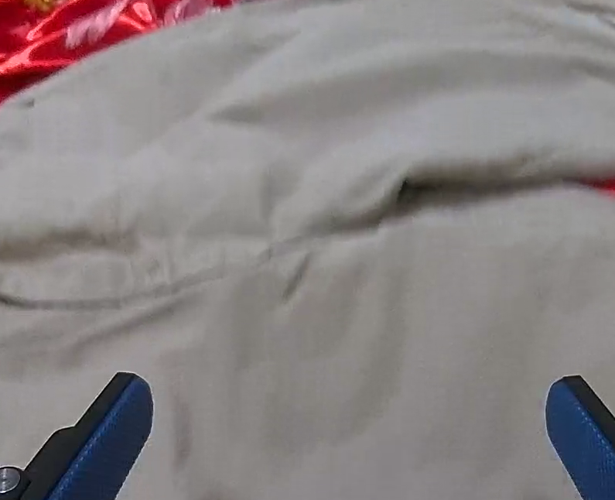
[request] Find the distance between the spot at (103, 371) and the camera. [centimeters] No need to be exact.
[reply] about 16 cm
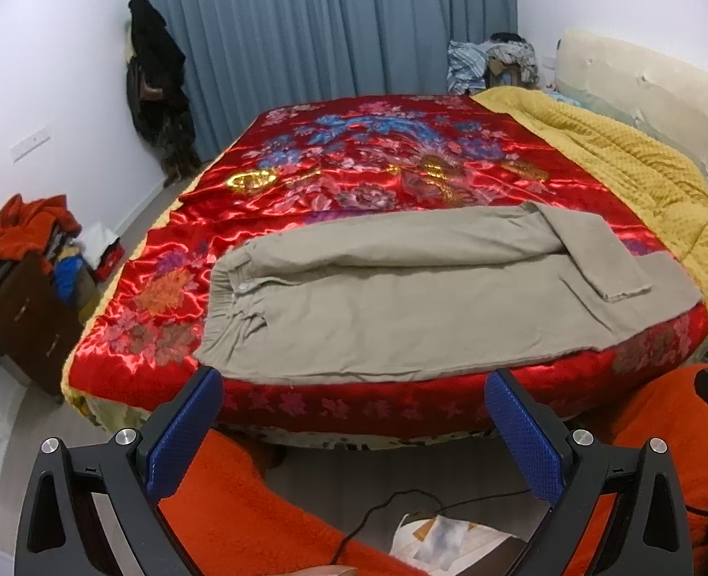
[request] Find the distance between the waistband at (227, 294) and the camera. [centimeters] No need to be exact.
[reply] about 46 cm
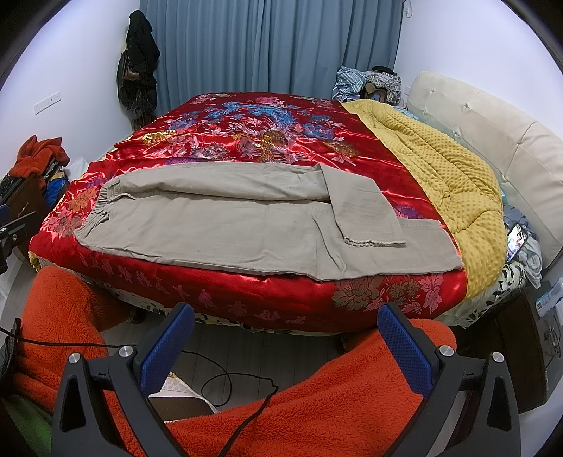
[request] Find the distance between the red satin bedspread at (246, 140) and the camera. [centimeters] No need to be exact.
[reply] about 66 cm
